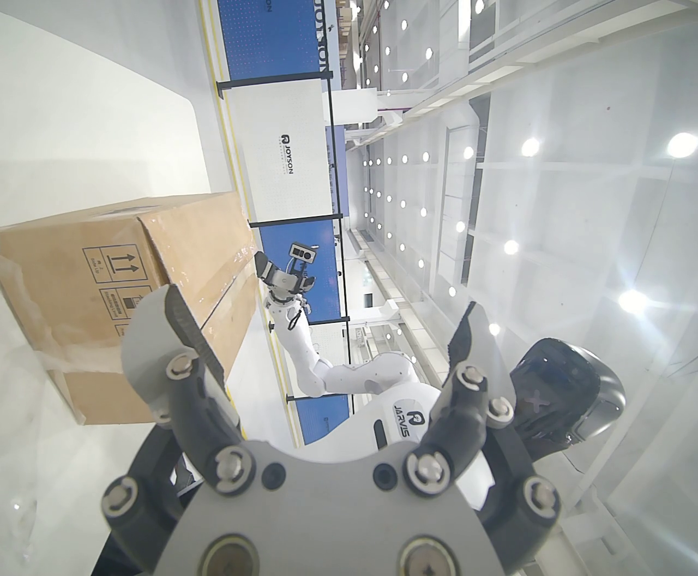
> Depth to the spot at pixel (84,97), please.
0.32 m
> If you measured from the camera, would the spot at pixel (548,229) or the box at (108,283) be closer?
the box at (108,283)
> I'd like to know the distance between the spot at pixel (84,97) and the box at (108,283).
0.32 m
> Estimate the real-world distance between the spot at pixel (565,226) and the spot at pixel (548,229).
0.23 m
> Can you measure the spot at pixel (598,493) to the spot at pixel (357,226)?
7.30 m
> I need to know which of the spot at pixel (357,226) and the spot at pixel (598,493) is farther from the camera.
the spot at pixel (357,226)
> Compute the depth of the spot at pixel (488,181) in camera coordinates.
4.54 m
